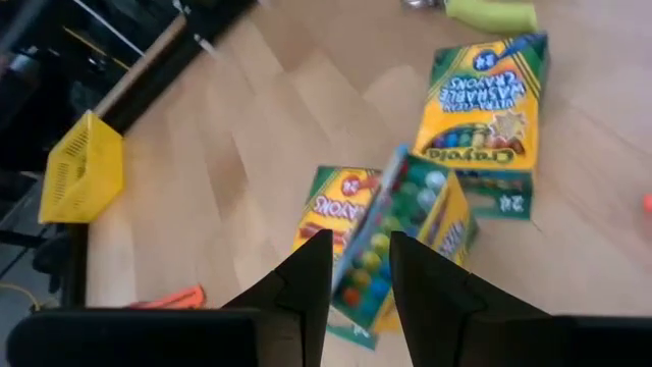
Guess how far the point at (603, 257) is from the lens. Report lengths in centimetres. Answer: I'd estimate 17.0 centimetres.
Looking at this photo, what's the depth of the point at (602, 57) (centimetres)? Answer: Approximately 20.6 centimetres.
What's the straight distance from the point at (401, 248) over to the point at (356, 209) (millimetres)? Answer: Around 136 millimetres, point to point.
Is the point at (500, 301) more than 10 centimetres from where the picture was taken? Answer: No
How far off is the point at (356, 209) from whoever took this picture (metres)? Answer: 0.228 metres or so.
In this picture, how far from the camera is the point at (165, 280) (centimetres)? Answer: 35.3 centimetres from the camera.
